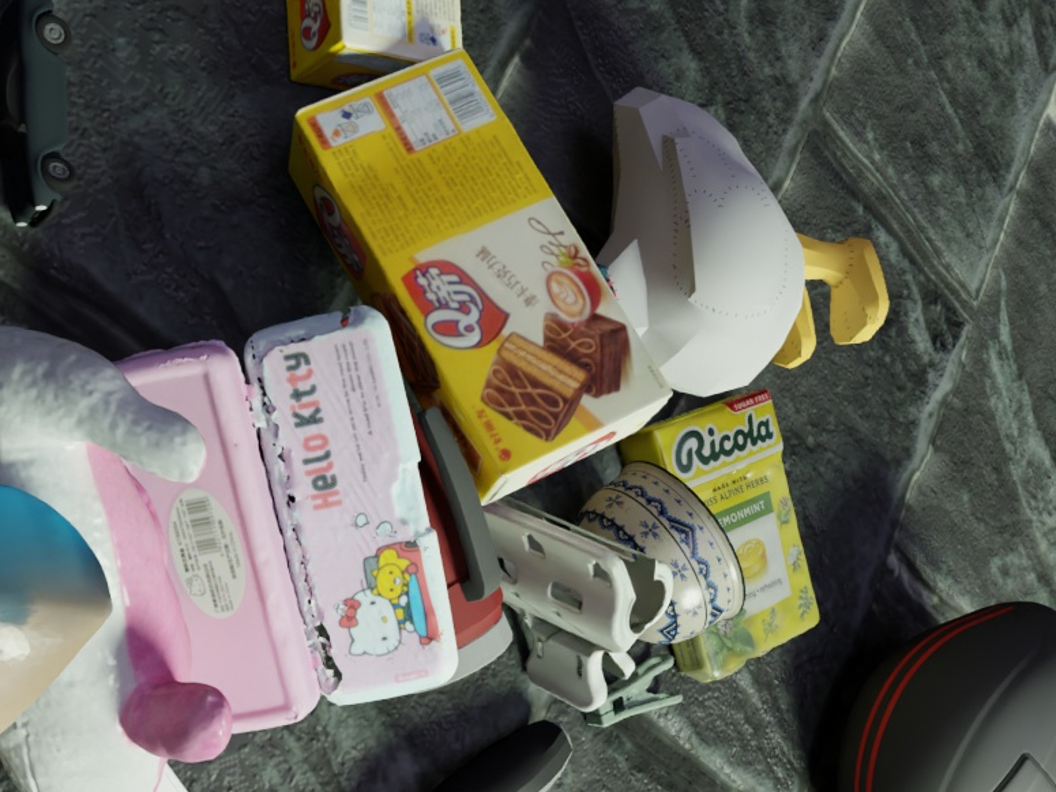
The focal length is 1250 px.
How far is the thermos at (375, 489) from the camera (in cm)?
67.8
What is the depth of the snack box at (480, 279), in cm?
68.3
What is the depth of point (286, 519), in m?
0.605
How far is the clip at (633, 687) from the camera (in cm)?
82.2
